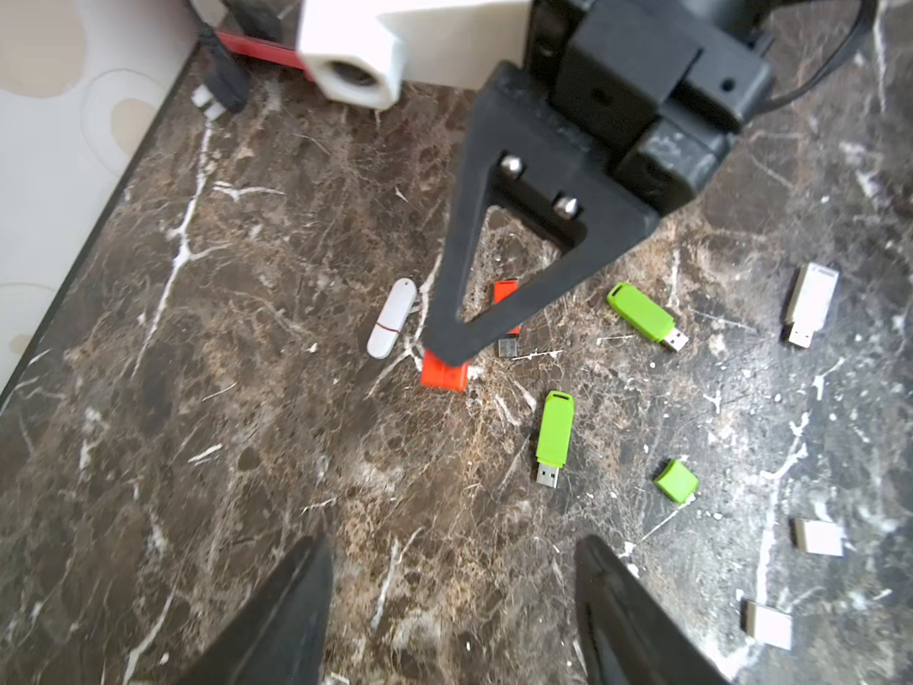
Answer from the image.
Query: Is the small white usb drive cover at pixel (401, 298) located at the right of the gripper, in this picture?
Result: No
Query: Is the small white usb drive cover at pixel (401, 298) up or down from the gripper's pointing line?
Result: Down
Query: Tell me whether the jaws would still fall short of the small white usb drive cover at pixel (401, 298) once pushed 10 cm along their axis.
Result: Yes
